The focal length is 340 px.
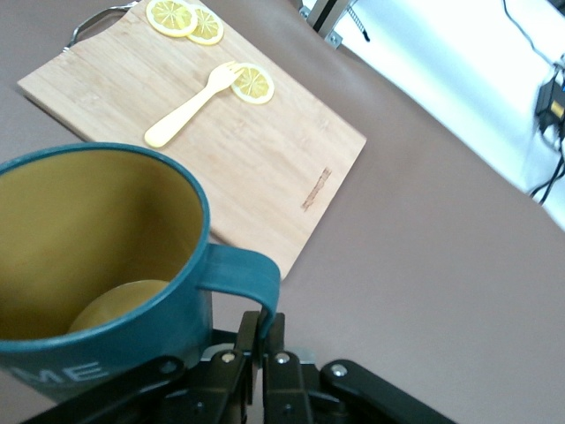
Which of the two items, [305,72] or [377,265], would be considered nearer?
[377,265]

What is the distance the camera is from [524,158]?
2.156 feet

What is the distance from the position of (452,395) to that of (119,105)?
0.522 m

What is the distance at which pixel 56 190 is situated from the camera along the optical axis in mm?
134

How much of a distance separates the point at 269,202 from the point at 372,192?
163 millimetres

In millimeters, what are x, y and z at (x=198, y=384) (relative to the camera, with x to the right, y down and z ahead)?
(-27, 52, 105)

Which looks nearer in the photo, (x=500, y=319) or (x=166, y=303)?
(x=166, y=303)

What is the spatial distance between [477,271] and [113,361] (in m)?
0.531

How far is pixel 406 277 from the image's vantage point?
17.97 inches

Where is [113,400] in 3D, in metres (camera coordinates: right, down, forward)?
(-0.049, 0.053, 0.097)

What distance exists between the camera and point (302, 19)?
510 millimetres

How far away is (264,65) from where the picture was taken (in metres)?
0.451

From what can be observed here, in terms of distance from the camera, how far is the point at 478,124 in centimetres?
63.3

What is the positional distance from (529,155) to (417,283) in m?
0.422

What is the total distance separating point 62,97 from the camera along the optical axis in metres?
0.340

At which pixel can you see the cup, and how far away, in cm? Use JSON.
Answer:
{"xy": [97, 265], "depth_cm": 16.7}

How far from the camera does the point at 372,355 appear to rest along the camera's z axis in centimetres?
40.3
